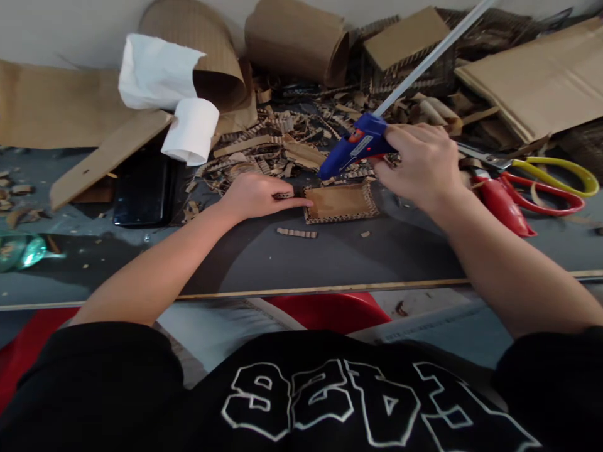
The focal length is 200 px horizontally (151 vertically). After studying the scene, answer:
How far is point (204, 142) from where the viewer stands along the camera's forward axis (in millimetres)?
300

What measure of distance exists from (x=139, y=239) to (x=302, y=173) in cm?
30.0

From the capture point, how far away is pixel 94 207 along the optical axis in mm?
315

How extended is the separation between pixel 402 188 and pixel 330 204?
0.315 feet

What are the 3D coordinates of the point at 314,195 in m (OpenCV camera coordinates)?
(0.019, -0.062, 0.303)

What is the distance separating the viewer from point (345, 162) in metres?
0.241

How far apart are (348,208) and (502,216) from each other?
201 mm

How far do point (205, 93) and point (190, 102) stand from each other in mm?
137

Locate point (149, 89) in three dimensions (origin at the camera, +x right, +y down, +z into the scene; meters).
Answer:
(-0.230, -0.275, 0.280)

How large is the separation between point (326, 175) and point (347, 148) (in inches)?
1.91

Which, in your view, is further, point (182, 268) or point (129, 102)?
point (129, 102)

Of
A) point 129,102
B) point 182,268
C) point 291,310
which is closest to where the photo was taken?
point 182,268

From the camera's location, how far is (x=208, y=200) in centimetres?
31.1

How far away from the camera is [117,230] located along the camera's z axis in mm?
301

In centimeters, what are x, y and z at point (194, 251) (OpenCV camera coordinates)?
(-14.4, 4.5, 25.2)

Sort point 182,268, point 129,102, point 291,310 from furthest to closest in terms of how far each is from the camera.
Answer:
1. point 291,310
2. point 129,102
3. point 182,268

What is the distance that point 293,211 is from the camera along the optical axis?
12.16 inches

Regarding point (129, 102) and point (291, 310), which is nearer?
point (129, 102)

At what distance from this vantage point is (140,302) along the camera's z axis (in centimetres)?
21.1

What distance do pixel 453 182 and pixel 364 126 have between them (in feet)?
0.401

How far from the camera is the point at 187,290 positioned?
0.272m

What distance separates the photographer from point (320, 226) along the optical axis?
29.5 centimetres
